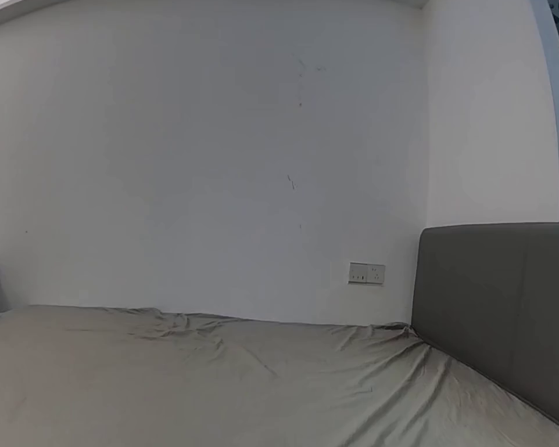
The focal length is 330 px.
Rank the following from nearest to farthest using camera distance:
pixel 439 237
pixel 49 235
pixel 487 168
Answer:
pixel 487 168 < pixel 439 237 < pixel 49 235

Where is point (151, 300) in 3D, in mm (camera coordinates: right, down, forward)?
(-606, 344, 1448)

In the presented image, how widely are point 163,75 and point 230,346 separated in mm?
1332

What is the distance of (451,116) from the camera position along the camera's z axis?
4.501ft

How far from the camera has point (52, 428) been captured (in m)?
0.431

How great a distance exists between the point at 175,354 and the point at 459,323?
0.997 m

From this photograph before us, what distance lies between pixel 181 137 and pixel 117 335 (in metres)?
0.933

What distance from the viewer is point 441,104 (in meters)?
1.455

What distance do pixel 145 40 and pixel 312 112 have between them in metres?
0.958

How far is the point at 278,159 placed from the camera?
152.5 centimetres

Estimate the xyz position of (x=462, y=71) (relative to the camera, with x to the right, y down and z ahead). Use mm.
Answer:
(794, -728, 1272)

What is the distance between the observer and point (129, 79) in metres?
1.512

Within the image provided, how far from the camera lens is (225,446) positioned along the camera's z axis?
47.3 cm

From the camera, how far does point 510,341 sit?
0.763 metres

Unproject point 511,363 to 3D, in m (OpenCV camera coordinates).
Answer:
(0.676, 0.357, 0.734)

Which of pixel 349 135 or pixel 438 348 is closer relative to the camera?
pixel 438 348

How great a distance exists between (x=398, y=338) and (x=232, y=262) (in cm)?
80.5

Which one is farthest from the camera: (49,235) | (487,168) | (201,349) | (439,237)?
(49,235)

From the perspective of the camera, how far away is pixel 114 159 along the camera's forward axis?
1482 millimetres

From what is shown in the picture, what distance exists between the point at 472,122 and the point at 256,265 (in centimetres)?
113.1

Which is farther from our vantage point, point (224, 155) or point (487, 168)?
point (224, 155)

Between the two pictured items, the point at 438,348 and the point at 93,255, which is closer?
the point at 438,348

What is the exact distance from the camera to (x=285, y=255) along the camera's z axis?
1.497 meters
